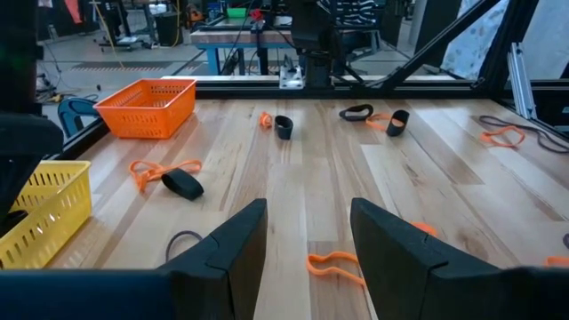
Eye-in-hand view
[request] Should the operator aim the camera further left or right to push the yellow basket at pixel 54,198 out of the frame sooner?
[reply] right
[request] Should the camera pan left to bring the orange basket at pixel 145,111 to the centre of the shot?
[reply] yes
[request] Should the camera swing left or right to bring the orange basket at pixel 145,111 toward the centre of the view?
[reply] left
